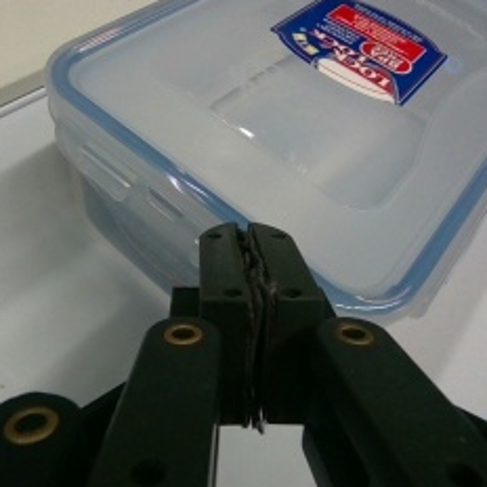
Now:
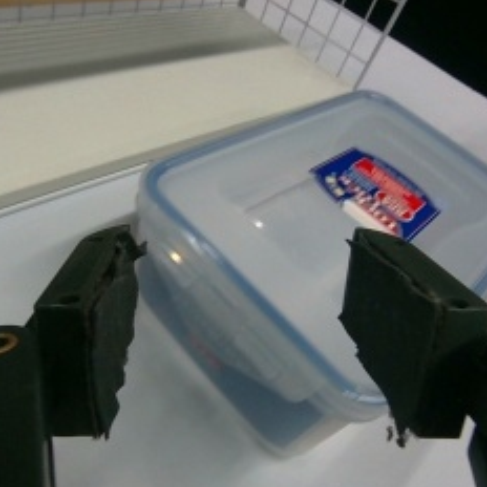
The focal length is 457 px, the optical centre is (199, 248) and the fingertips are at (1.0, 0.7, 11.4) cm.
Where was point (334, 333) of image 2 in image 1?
[322, 234]
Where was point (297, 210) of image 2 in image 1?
[258, 82]
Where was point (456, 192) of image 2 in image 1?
[466, 30]
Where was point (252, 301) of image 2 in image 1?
[205, 203]
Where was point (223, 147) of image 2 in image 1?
[154, 19]
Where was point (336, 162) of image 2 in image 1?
[306, 14]
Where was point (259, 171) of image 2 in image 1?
[204, 40]
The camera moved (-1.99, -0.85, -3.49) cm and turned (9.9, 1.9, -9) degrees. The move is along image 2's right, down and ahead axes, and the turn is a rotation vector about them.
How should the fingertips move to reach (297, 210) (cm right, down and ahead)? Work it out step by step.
In image 1: (258, 82)
Lens distortion: small
Corrected for the turn = (258, 82) rotated by (-9.9, -1.9, 9) degrees = (258, 176)
Parallax in x = 258 - 297 = -39 px
Pixels from centre = 258 - 199 = 59 px
Depth = (focal length × move right - pixels from centre × move ahead) / parallax = (457 × (-1.99) - 59 × (-3.49)) / (-39) = (-909.43 - (-205.91)) / (-39) = -703.52 / (-39) = 18.0 cm
Right of the camera = (x - centre x) × depth / focal length = (297 - 199) × 18.0 / 457 = 3.9 cm
Down from the camera = (y - centre y) × depth / focal length = (210 - 248) × 18.0 / 457 = -1.5 cm
From the fingertips = (right, down, depth) - fingertips = (3.9, -1.5, 18.0) - (1.0, 0.7, 11.4) = (2.9, -2.2, 6.6) cm
Between the fingers? no
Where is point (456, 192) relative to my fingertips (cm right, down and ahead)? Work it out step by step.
In image 1: (466, 30)
Lens distortion: small
Corrected for the turn = (466, 30) rotated by (-9.9, -1.9, 9) degrees = (455, 162)
Parallax in y = 162 - 192 = -30 px
Pixels from centre = 162 - 248 = -86 px
Depth = (focal length × move down - pixels from centre × move ahead) / parallax = (457 × (-0.85) - (-86) × (-3.49)) / (-30) = (-388.45 - 300.14) / (-30) = -688.59 / (-30) = 23.0 cm
Right of the camera = (x - centre x) × depth / focal length = (456 - 199) × 23.0 / 457 = 12.9 cm
Down from the camera = (y - centre y) × depth / focal length = (192 - 248) × 23.0 / 457 = -2.8 cm
From the fingertips = (right, down, depth) - fingertips = (12.9, -2.8, 23.0) - (1.0, 0.7, 11.4) = (11.9, -3.5, 11.6) cm
Between the fingers? no
